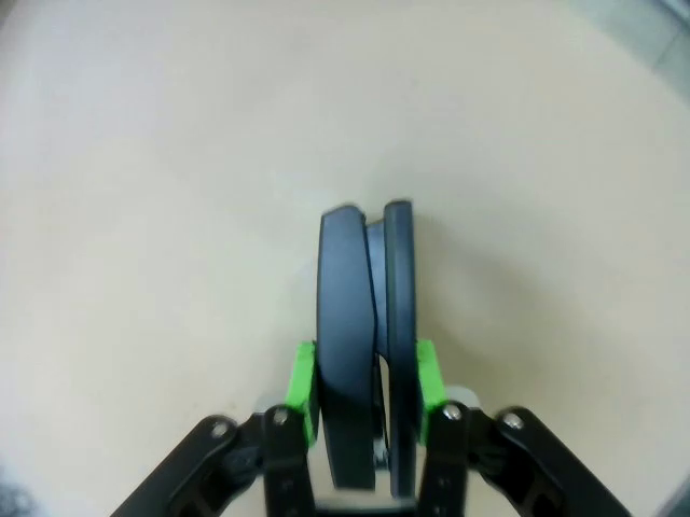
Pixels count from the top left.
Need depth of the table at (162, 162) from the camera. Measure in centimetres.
Somewhere near 20.3 cm.
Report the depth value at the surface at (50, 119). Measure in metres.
0.217 m.
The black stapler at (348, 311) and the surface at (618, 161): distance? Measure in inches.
It's about 6.4 in.
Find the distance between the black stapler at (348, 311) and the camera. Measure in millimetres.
I'd estimate 135 mm.
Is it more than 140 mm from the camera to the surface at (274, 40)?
Yes
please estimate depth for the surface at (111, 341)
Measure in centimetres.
Around 22.0 cm.
